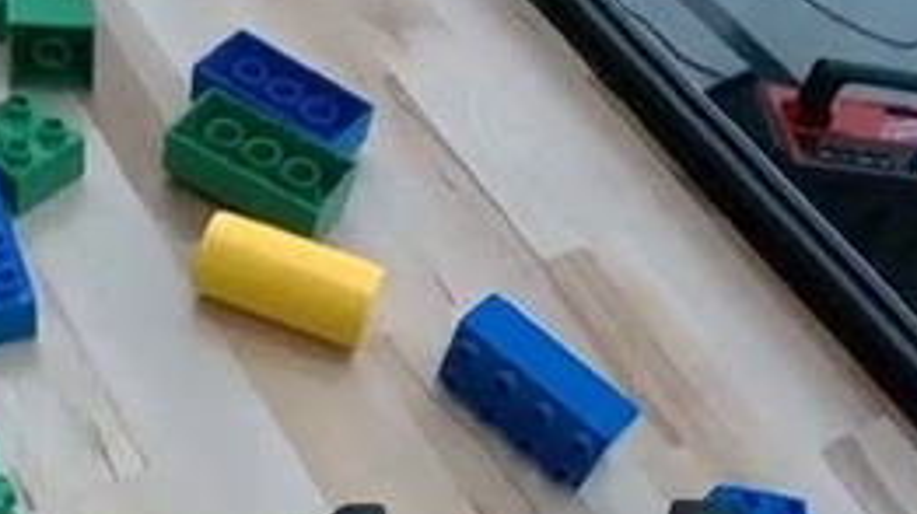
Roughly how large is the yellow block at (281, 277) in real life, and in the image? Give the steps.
Physical size ≈ 6.0 cm
Edge pixels: (202, 250), (370, 309)
Size in pixels = √((370 − 202)² + (309 − 250)²) = 178 px
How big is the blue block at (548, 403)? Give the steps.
Physical size ≈ 6.2 cm
Edge pixels: (459, 330), (604, 450)
Size in pixels = √((604 − 459)² + (450 − 330)²) = 188 px
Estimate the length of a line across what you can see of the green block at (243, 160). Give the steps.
Physical size ≈ 6.9 cm
Edge pixels: (176, 125), (337, 210)
Size in pixels = √((337 − 176)² + (210 − 125)²) = 182 px
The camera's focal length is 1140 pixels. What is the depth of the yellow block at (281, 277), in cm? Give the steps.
Distance from the camera = focal length × physical size / size in pixels = 1140 × 6.0 / 178 = 38.4 cm
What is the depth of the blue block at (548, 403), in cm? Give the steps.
Distance from the camera = focal length × physical size / size in pixels = 1140 × 6.2 / 188 = 37.6 cm
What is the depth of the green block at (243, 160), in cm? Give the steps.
Distance from the camera = focal length × physical size / size in pixels = 1140 × 6.9 / 182 = 43.2 cm
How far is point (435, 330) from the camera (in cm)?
41.5
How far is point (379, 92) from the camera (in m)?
0.48
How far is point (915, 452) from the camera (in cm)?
43.4
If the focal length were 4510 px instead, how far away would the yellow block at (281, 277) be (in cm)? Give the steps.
Distance from the camera = focal length × physical size / size in pixels = 4510 × 6.0 / 178 = 152.0 cm
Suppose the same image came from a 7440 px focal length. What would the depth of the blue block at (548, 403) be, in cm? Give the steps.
Distance from the camera = focal length × physical size / size in pixels = 7440 × 6.2 / 188 = 245.4 cm
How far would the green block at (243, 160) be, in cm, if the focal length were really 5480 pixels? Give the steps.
Distance from the camera = focal length × physical size / size in pixels = 5480 × 6.9 / 182 = 207.8 cm
